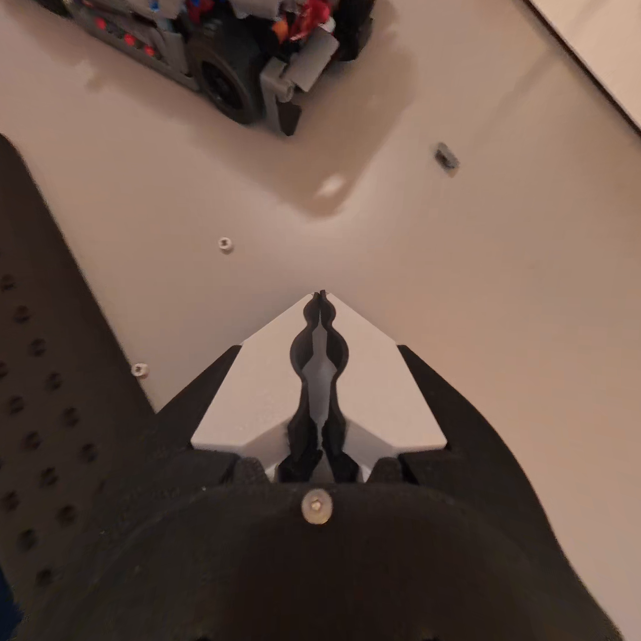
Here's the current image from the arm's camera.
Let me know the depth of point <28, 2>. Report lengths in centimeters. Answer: ~19.4 cm
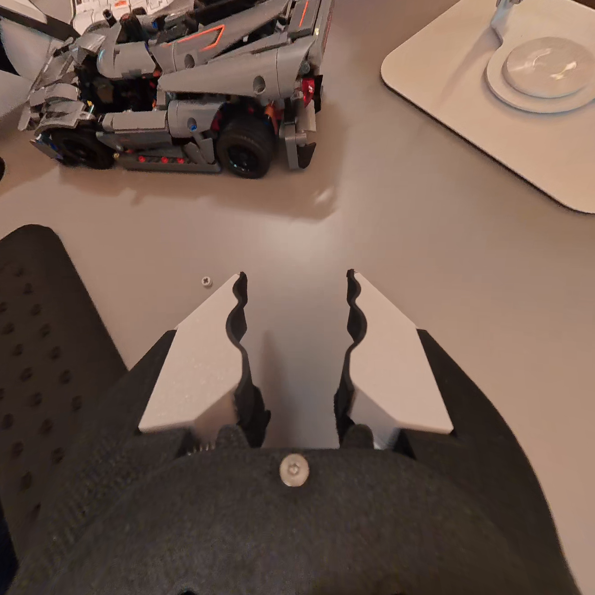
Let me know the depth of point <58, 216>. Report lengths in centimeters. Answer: ~24.4 cm
